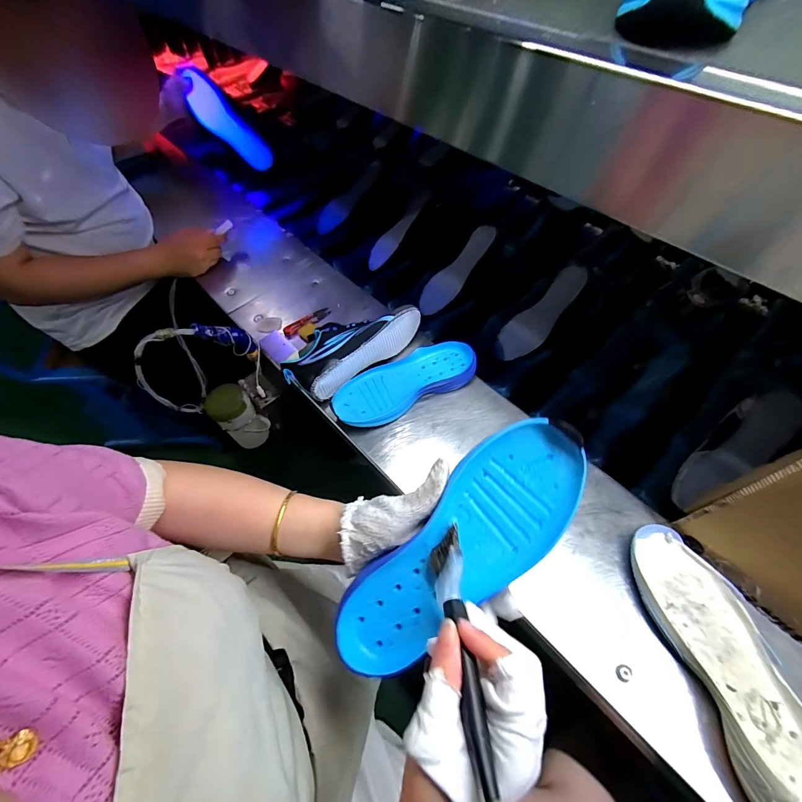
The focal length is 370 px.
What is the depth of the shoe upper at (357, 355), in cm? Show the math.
Edges: (296, 383), (413, 306)
Physical span across the line of sight ≈ 24.2 cm
Apparent span = √((413 - 296)² + (383 - 306)²) = 140 px
Depth = focal length × physical span / apparent span = 370 × 24.2 / 140 = 64.0 cm
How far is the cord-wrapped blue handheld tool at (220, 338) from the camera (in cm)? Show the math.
Edges: (192, 324), (257, 352)
Physical span across the line of sight ≈ 11.9 cm
Apparent span = √((257 - 192)² + (352 - 324)²) = 71 px
Depth = focal length × physical span / apparent span = 370 × 11.9 / 71 = 62.0 cm
